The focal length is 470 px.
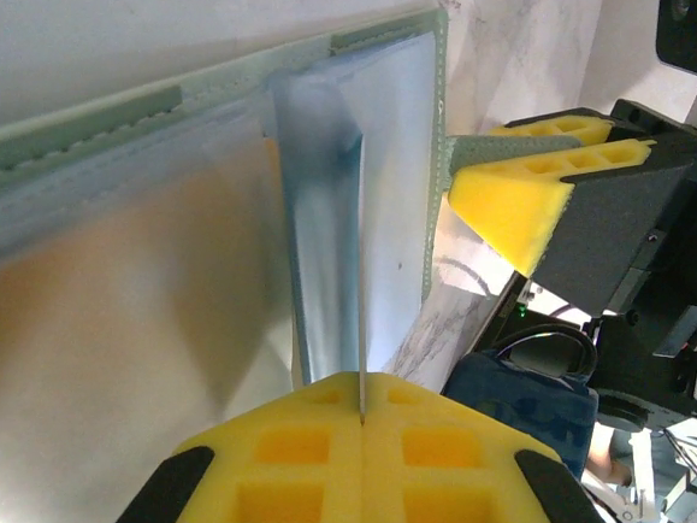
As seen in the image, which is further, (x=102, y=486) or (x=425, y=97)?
(x=425, y=97)

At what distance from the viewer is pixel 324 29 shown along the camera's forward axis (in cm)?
9.5

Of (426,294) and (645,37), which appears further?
(645,37)

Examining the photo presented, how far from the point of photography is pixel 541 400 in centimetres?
27.7

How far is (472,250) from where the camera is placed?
262 mm

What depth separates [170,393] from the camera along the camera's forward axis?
85 millimetres

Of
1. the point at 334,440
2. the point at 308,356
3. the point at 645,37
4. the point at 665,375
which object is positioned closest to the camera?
the point at 334,440

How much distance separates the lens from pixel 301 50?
0.297 feet

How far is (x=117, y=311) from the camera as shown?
71 millimetres

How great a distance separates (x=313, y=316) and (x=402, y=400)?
4.0cm

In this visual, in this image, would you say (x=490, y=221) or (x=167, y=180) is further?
(x=490, y=221)

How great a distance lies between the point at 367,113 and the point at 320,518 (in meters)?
0.089

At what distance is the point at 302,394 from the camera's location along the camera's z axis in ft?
0.261

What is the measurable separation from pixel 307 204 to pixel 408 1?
65mm

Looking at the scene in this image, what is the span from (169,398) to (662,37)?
198 millimetres

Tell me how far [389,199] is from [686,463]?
79.5 centimetres

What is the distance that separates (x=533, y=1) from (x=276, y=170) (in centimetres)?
21.4

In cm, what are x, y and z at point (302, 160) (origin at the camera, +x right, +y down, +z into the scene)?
(-0.9, -2.1, 9.8)

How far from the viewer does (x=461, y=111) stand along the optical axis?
0.184m

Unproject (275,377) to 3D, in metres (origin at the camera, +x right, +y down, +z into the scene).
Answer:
(-0.018, 0.028, 0.115)

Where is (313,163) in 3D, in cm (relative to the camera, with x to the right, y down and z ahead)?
(-0.7, -2.1, 10.0)

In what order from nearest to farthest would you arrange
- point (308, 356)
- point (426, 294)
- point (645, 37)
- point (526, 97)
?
point (308, 356)
point (426, 294)
point (526, 97)
point (645, 37)

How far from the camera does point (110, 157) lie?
2.49 inches
